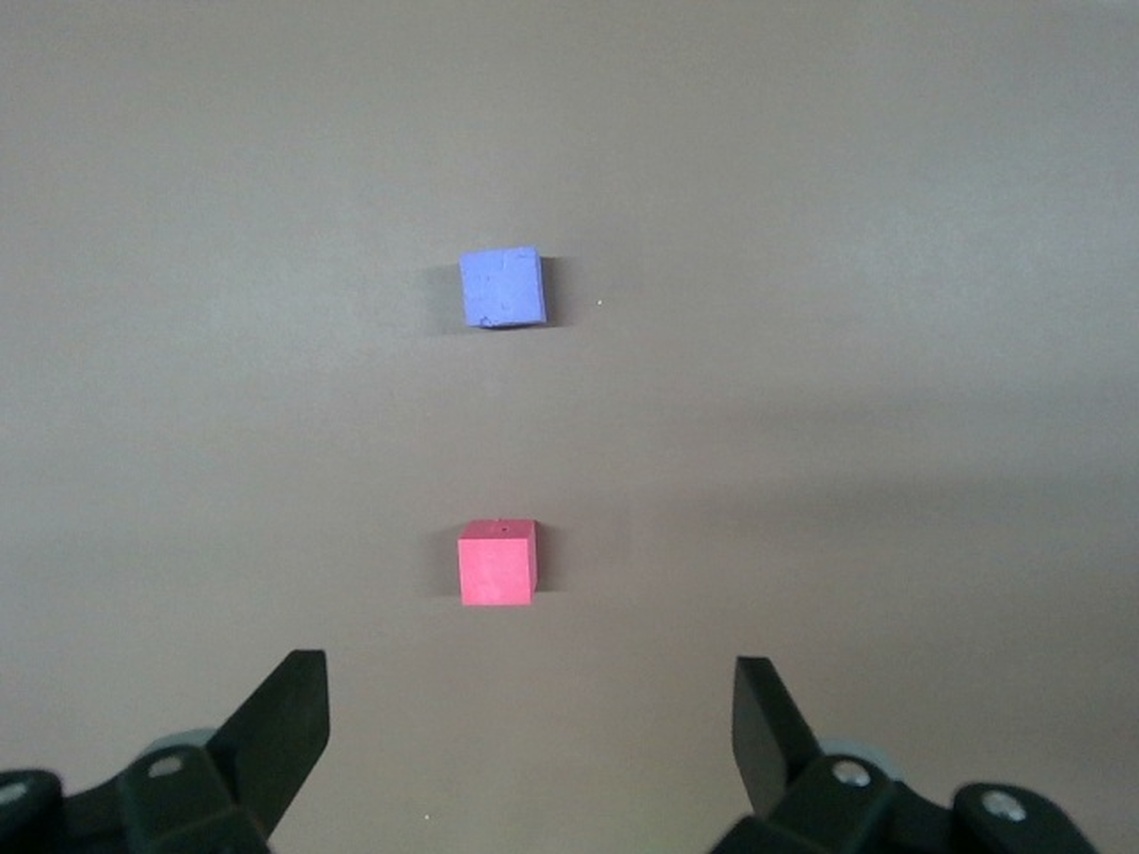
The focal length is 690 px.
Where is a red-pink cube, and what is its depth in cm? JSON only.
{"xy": [499, 563], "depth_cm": 59.1}
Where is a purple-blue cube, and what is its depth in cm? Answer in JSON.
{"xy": [500, 289], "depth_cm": 55.7}
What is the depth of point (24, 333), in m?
0.63
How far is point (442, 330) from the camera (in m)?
0.62
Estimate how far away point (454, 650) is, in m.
0.67
